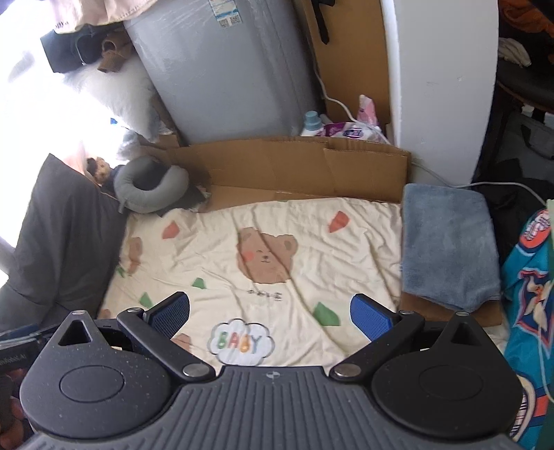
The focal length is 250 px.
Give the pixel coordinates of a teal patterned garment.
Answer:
[530, 277]

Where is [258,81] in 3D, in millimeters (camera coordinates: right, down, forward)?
(-44, -448, 654)

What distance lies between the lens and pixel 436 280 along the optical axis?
44.7 centimetres

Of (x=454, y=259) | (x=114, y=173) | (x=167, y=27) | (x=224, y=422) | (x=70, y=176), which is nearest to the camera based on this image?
(x=224, y=422)

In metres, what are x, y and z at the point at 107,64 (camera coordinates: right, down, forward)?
(-0.606, -0.622, 0.630)

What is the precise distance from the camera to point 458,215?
19.70 inches

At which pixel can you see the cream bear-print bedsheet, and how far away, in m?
[277, 225], 0.815 m

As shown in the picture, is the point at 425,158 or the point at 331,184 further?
the point at 331,184

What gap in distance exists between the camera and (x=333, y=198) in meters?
0.809

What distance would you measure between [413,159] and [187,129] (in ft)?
2.609

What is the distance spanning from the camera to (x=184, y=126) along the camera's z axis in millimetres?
884

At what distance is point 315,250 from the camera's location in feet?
2.396

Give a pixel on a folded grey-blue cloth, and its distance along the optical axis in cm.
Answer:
(448, 242), 47.7 cm

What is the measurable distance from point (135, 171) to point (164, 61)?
46.7cm

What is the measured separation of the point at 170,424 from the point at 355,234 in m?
0.726

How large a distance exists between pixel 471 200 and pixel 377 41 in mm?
579

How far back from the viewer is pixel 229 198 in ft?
3.233

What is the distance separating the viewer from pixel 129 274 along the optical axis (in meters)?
0.856

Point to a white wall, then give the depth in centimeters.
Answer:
(447,87), 40.7 centimeters

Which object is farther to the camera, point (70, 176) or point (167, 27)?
point (70, 176)

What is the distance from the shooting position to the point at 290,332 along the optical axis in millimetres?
615
